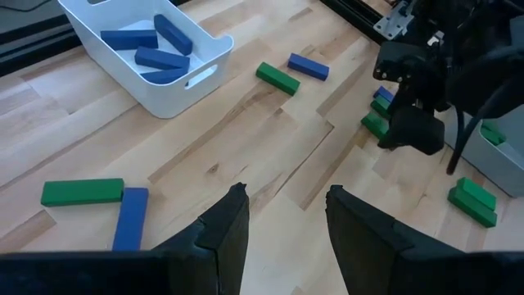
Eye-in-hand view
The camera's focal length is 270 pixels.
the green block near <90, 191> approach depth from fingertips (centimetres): 15.8
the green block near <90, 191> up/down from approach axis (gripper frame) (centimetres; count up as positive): -8.5
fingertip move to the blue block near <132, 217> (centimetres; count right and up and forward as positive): [-15.4, -11.1, 14.7]
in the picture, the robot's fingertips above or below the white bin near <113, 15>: below
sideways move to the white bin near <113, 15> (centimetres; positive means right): -23.6
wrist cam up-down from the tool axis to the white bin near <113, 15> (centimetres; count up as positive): 11.1
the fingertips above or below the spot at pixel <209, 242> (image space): above
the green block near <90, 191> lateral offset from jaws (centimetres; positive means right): -20.1
